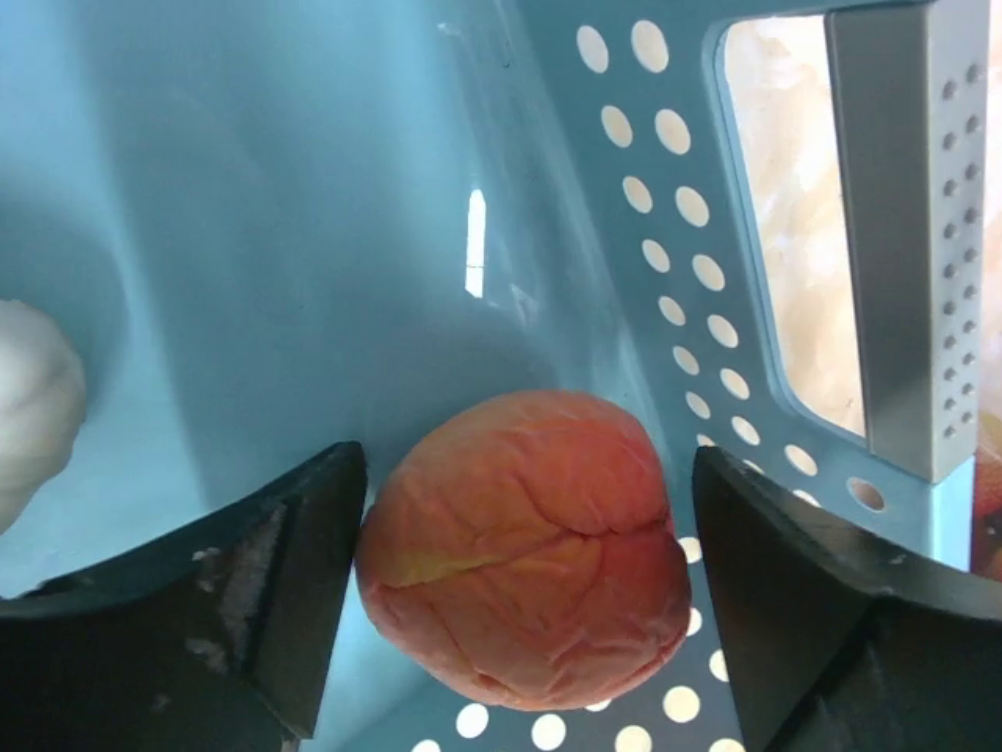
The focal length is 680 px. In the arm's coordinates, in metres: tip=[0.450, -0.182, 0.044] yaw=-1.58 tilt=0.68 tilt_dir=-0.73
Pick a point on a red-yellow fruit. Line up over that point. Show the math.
Red-yellow fruit: pixel (523, 563)
Going straight down, the gripper lands at: (523, 464)
Offset right in the picture ≈ -0.018 m
Offset up in the picture ≈ 0.002 m
Picture right, in the arm's axes = (cos(yaw), sin(yaw)) = (cos(-1.58), sin(-1.58)) = (-0.009, -1.000)
Picture up, in the arm's axes = (-sin(yaw), cos(yaw)) = (1.000, -0.009)
Move = offset right × picture right + offset up × picture up = -0.018 × (-0.009, -1.000) + 0.002 × (1.000, -0.009) = (0.002, 0.018) m
New position = tip + move = (0.450, -0.182) + (0.002, 0.018) = (0.452, -0.164) m
Length of the move = √(0.002² + 0.018²) = 0.018 m
Lined up before moving (within 0.02 m)? 0.018 < 0.02, so yes
